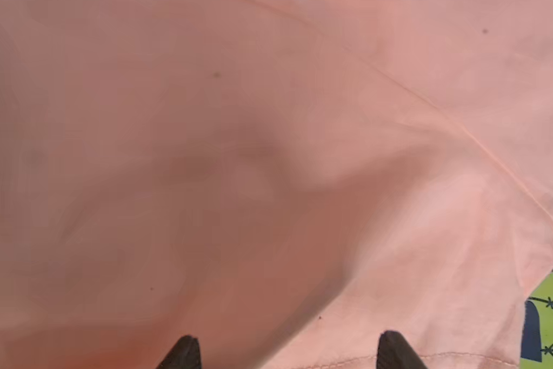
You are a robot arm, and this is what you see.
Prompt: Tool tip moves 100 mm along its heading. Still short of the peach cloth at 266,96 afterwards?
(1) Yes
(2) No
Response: 2

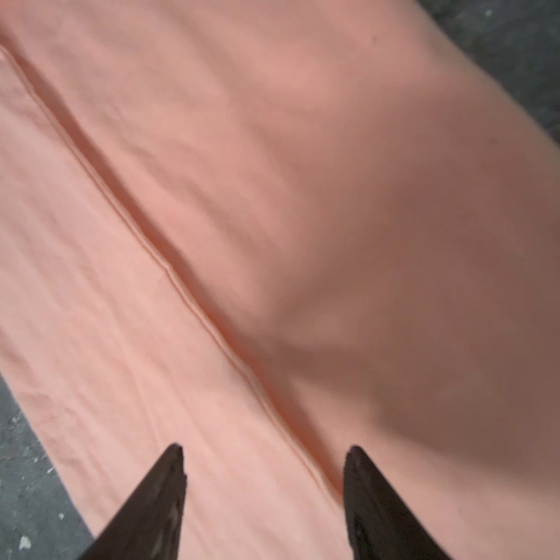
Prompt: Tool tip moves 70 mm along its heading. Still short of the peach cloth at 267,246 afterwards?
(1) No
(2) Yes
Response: 1

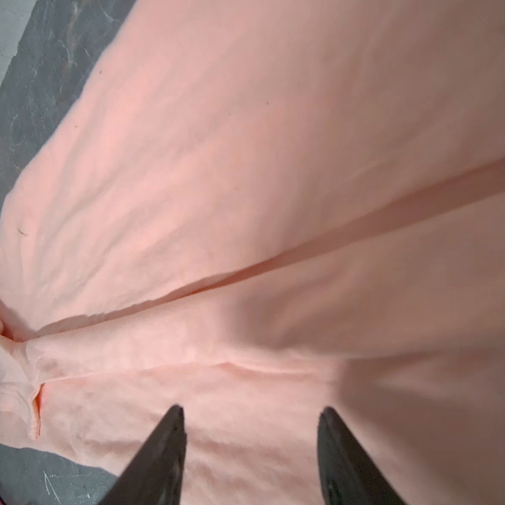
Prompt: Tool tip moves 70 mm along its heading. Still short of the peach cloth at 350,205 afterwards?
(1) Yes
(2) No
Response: 2

